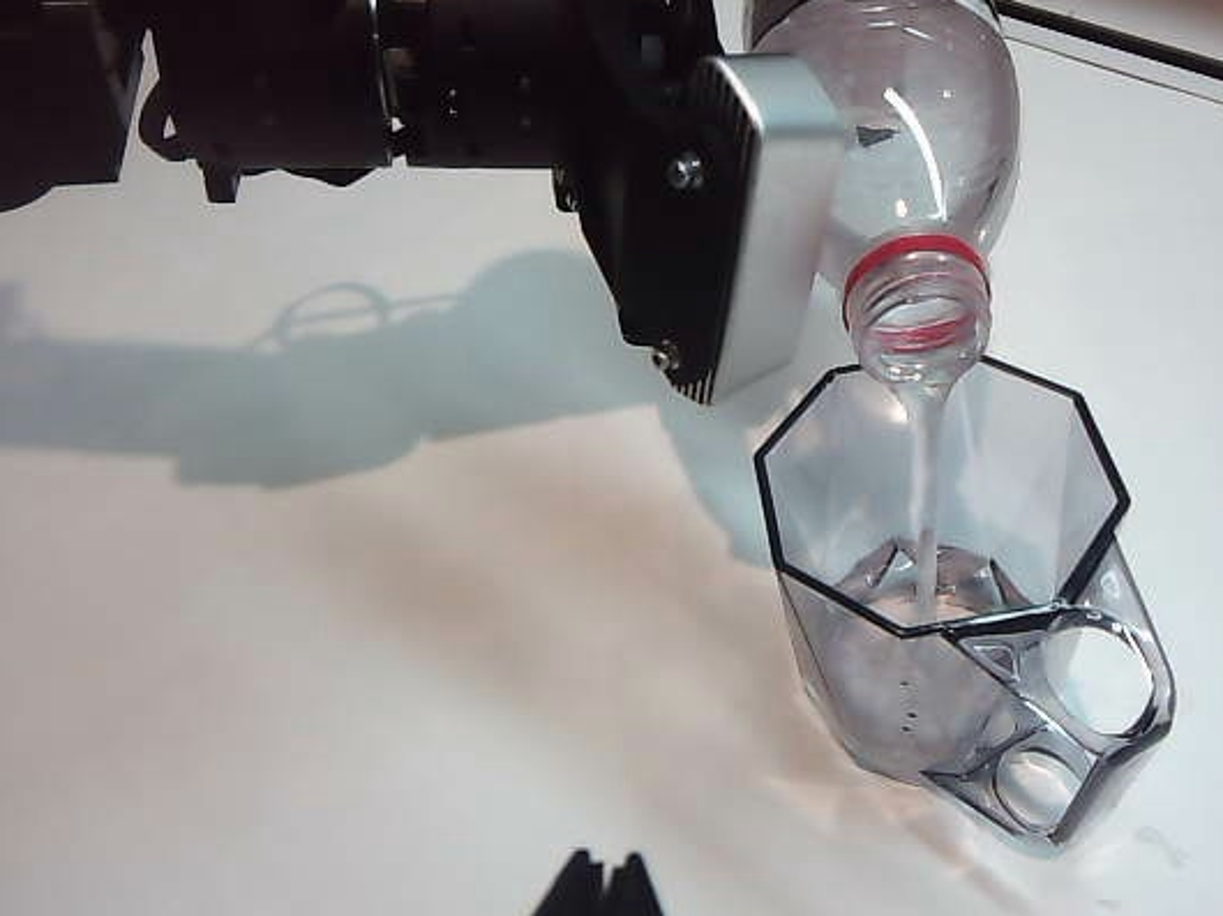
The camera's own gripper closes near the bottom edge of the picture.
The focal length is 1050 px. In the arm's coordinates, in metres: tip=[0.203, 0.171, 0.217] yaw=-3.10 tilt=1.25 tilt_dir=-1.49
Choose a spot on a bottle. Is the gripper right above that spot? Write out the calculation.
Bottle: pixel (914, 68)
Going straight down, the gripper lands: below the image
Offset right in the image ≈ 0.045 m
Offset up in the image ≈ 0.174 m
Image right, in the arm's axes = (cos(yaw), sin(yaw)) = (cos(-3.10), sin(-3.10)) = (-0.999, -0.042)
Image up, in the arm's axes = (-sin(yaw), cos(yaw)) = (0.042, -0.999)
Move = offset right × image right + offset up × image up = 0.045 × (-0.999, -0.042) + 0.174 × (0.042, -0.999) = (-0.038, -0.176) m
Target = tip + move = (0.203, 0.171) + (-0.038, -0.176) = (0.165, -0.005) m
Length of the move = √((-0.038)² + (-0.176)²) = 0.180 m
Lined up (within 0.02 m)? 0.180 ≥ 0.02, so no
